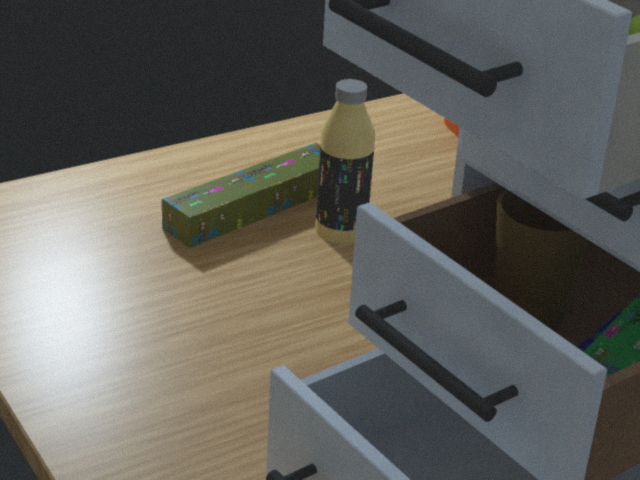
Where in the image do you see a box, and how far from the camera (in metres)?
(242, 197), 1.334 metres

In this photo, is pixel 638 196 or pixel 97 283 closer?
pixel 638 196

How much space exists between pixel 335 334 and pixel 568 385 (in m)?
0.421

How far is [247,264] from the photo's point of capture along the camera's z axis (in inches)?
50.94

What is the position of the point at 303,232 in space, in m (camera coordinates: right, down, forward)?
(-0.017, -0.008, 1.351)

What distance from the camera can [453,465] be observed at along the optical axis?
3.404 ft

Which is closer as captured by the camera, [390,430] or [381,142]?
[390,430]

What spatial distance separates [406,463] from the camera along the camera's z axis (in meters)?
1.036

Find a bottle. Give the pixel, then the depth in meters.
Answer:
[344, 163], 1.288 meters

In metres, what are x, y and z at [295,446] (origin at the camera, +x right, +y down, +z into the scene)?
(-0.018, 0.152, 0.965)

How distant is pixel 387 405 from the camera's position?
3.456 feet

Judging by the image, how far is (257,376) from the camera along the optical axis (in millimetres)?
1143

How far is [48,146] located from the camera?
320.8cm

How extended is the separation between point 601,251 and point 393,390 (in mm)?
215

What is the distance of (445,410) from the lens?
3.593ft

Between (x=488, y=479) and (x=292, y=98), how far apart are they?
255.4cm

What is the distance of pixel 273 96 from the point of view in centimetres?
351.2

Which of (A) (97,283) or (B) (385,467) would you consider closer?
(B) (385,467)

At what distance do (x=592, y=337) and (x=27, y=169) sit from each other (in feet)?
7.646
